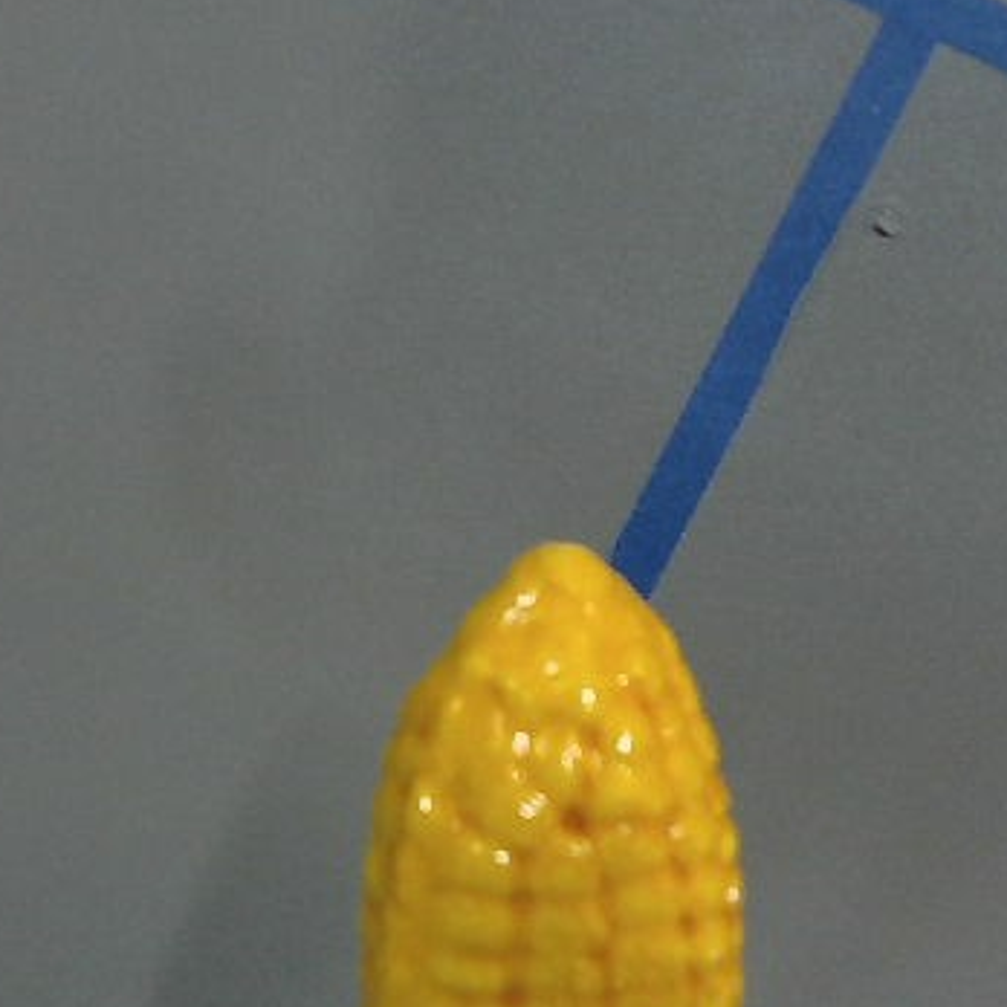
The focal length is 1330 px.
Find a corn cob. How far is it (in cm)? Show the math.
Position in the image: (551, 907)
Opposite edges: (367, 860), (737, 866)
Size in the image = √((737 − 367)² + (866 − 860)²) = 370 px
True size ≈ 3.8 cm
Depth = focal length × true size ÷ size in the image = 1330 × 3.8 ÷ 370 = 13.7 cm
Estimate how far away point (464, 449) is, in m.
0.244
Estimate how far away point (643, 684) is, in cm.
14.0
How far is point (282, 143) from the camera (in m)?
0.244
